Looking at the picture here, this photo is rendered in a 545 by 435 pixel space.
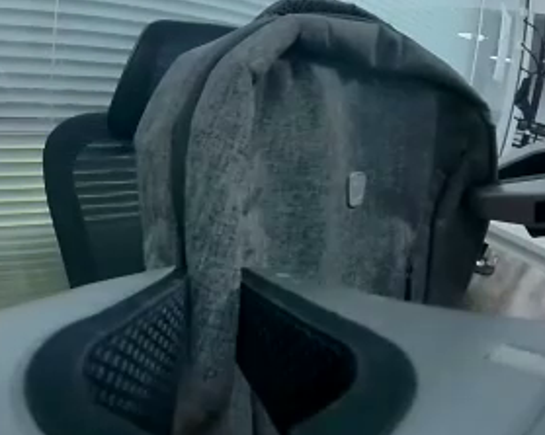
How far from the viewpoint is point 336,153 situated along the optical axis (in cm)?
15.4

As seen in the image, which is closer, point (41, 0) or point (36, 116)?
point (41, 0)

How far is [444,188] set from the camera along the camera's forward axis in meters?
0.216

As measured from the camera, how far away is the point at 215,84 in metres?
0.089

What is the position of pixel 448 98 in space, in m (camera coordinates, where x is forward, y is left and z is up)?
(0.184, -0.124, 0.073)

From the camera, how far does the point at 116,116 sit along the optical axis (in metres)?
0.291

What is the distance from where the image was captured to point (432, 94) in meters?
0.181

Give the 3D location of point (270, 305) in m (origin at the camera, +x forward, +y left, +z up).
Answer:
(0.092, 0.000, -0.027)

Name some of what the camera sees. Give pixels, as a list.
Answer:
- side strap [211, 396]

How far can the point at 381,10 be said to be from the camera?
63.6 cm

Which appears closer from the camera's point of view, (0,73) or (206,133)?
(206,133)

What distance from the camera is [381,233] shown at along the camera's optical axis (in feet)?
0.636

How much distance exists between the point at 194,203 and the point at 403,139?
14.8 cm

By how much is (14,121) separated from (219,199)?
41.6 cm

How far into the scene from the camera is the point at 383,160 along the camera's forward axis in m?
0.179

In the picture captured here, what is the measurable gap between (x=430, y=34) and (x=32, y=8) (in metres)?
1.104

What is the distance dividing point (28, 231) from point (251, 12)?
552mm
